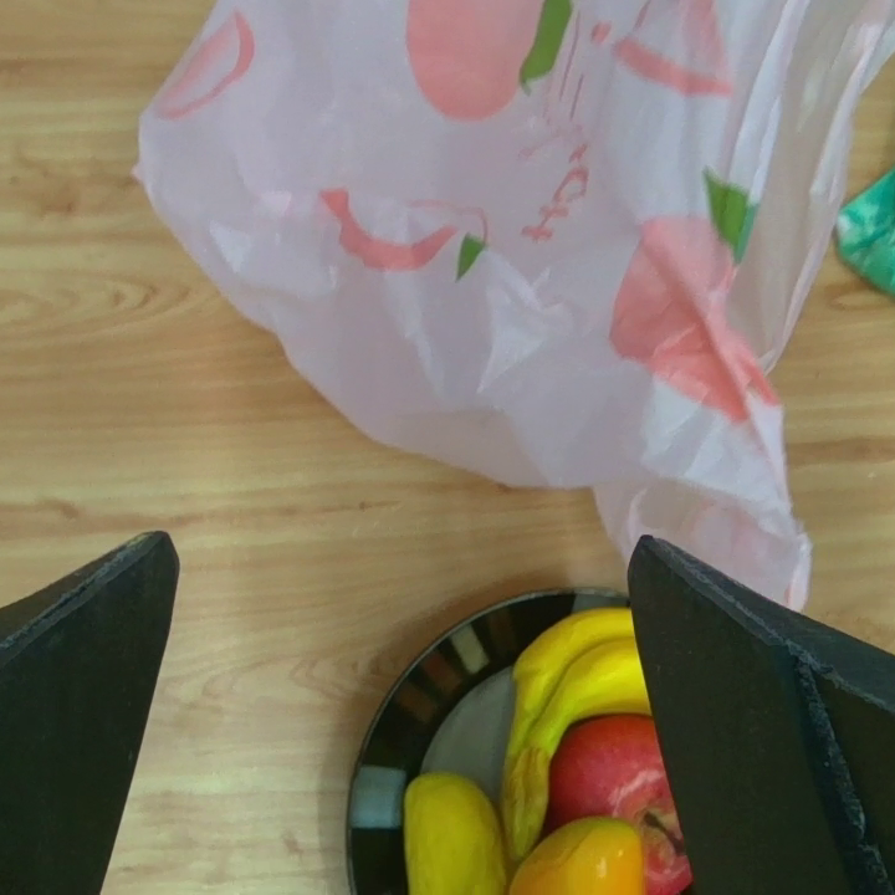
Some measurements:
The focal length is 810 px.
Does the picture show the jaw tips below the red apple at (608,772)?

Nope.

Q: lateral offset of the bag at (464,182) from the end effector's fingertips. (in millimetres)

Right 22mm.

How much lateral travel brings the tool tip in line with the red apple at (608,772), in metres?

Right 0.087m.

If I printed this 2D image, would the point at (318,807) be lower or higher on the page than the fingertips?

Lower.

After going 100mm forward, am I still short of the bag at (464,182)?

Yep.

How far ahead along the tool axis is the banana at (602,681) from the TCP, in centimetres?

7.1cm.

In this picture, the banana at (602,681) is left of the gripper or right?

Right.

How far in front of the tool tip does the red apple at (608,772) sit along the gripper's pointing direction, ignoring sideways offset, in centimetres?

3.6cm.

